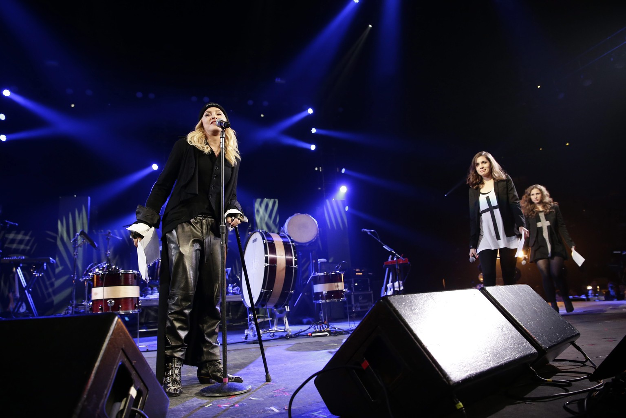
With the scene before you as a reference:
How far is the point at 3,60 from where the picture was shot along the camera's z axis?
782 cm

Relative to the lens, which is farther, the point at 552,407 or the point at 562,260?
the point at 562,260

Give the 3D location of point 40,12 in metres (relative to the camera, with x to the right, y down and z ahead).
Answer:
(-5.22, -3.77, 7.06)

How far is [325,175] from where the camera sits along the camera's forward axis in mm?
10930

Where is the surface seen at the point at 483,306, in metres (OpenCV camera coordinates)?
(0.84, 0.48, 1.81)

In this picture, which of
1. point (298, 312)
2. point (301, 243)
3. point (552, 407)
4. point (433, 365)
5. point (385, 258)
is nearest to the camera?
point (433, 365)

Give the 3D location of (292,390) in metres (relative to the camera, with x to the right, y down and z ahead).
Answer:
(-0.12, 1.07, 2.17)

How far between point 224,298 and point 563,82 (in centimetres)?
1005

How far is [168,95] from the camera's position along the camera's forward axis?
948 centimetres

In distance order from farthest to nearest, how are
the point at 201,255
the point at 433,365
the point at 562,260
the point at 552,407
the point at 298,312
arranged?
1. the point at 298,312
2. the point at 562,260
3. the point at 201,255
4. the point at 552,407
5. the point at 433,365

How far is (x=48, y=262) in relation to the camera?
814 cm

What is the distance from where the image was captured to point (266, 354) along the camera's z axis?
3.87m

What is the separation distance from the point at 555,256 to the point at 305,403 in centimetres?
535

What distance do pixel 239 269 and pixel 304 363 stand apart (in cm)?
659

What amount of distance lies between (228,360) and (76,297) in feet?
22.7

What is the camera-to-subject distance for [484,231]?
408cm

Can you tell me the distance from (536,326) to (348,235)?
9327 millimetres

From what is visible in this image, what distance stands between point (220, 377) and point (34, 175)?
9.81 metres

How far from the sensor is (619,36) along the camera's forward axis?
7.64 metres

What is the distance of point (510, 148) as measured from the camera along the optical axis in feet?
35.7

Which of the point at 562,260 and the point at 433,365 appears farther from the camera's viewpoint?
the point at 562,260

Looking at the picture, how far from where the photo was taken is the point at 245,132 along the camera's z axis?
1071 centimetres

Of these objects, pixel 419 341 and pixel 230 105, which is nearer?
pixel 419 341
